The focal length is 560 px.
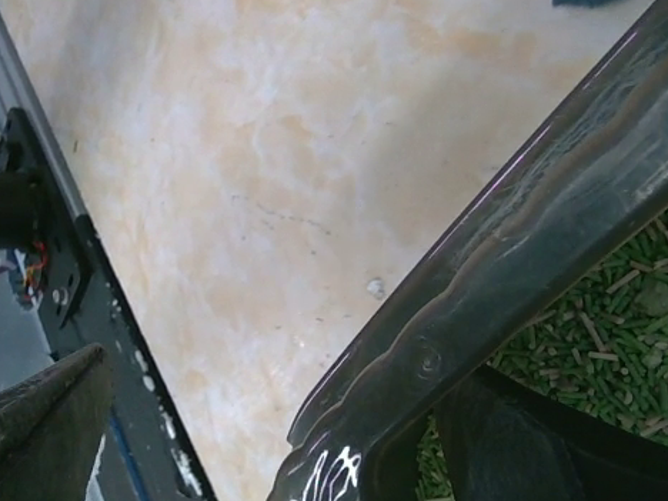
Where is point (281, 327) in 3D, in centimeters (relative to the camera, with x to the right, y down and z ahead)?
(-2.4, 3.6, 25.6)

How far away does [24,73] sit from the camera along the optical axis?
0.48 metres

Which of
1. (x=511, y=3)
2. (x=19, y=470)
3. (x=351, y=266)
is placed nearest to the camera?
(x=19, y=470)

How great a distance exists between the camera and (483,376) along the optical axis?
11.8 cm

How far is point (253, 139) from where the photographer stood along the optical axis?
0.873ft

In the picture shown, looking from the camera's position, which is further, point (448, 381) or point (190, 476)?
point (190, 476)

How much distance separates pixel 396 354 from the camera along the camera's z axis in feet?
0.34

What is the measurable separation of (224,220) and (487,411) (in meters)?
0.20

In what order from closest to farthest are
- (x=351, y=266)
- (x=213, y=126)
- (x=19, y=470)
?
(x=19, y=470) → (x=351, y=266) → (x=213, y=126)

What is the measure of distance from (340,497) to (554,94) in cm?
13.0

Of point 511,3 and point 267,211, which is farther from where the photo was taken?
point 267,211

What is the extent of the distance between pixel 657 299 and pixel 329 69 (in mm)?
146

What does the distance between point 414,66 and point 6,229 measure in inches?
13.56

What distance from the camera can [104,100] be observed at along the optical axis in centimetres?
36.9

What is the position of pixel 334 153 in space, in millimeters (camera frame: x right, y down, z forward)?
(0, -39, 231)

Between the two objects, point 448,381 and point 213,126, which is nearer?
point 448,381

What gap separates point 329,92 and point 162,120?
0.13 m

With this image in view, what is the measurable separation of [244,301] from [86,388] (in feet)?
0.50

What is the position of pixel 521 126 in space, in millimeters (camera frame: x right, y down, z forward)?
(57, -38, 179)

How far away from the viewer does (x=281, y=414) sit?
0.845 ft

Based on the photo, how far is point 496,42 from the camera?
0.18m

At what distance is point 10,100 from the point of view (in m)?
0.49

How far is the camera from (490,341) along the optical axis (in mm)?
92
